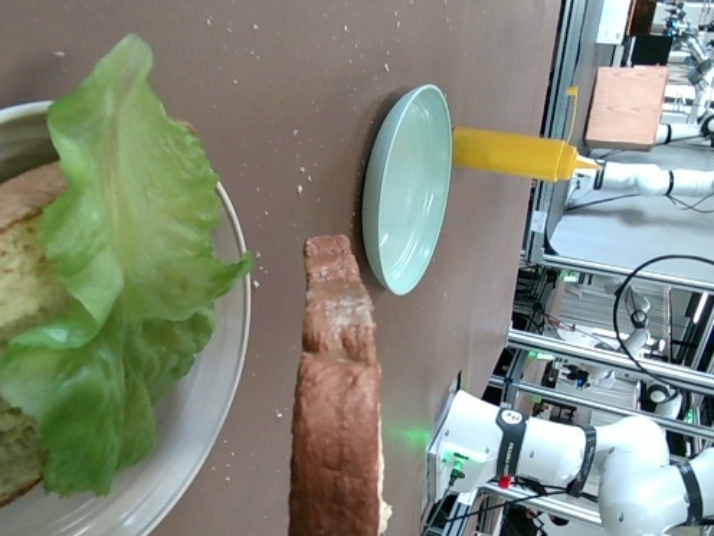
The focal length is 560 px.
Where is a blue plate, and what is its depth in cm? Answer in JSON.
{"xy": [408, 180], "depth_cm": 57.0}
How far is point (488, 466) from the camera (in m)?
1.02
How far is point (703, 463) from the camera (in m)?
0.89
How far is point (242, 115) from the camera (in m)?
0.32
